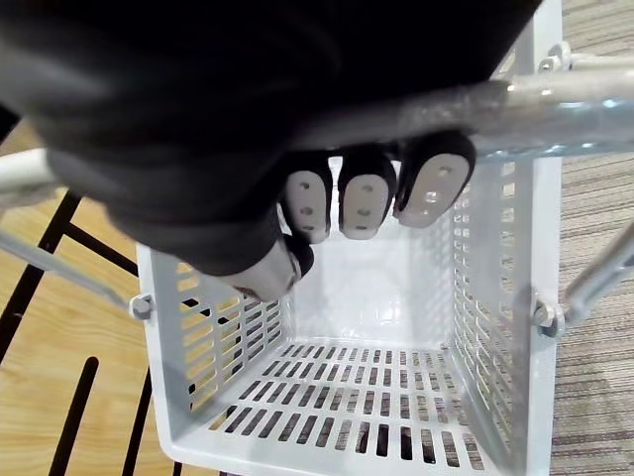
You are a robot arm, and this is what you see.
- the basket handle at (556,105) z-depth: 62 millimetres
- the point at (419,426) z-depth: 236 millimetres
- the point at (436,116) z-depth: 66 millimetres
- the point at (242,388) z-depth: 297 millimetres
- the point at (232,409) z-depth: 272 millimetres
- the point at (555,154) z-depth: 73 millimetres
